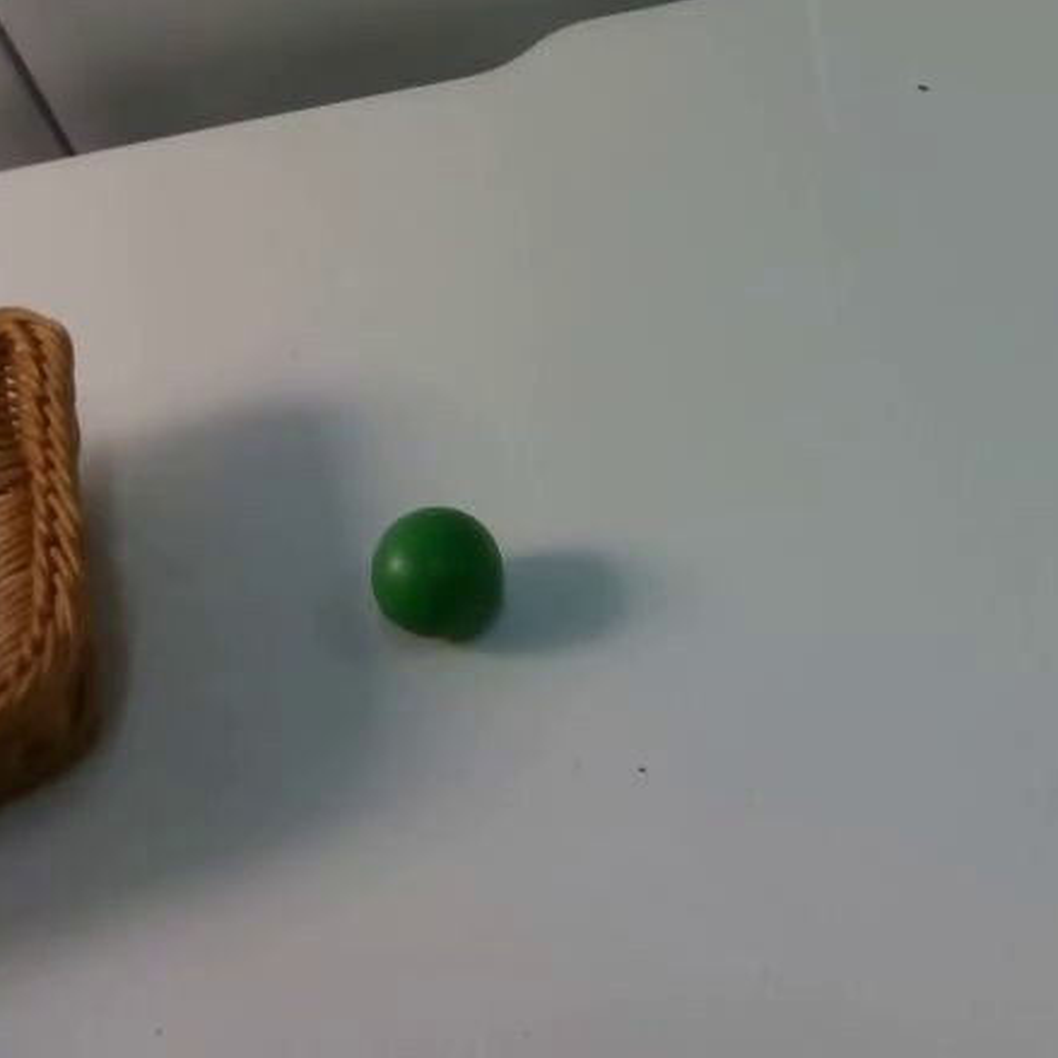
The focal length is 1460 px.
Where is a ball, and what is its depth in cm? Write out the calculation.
Location: (437, 574)
Edges: (371, 562), (504, 584)
Size in the image = √((504 − 371)² + (584 − 562)²) = 135 px
Physical size ≈ 4.3 cm
Depth = focal length × physical size / size in the image = 1460 × 4.3 / 135 = 46.5 cm
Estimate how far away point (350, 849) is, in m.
0.449
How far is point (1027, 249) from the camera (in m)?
0.585
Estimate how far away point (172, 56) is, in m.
0.755
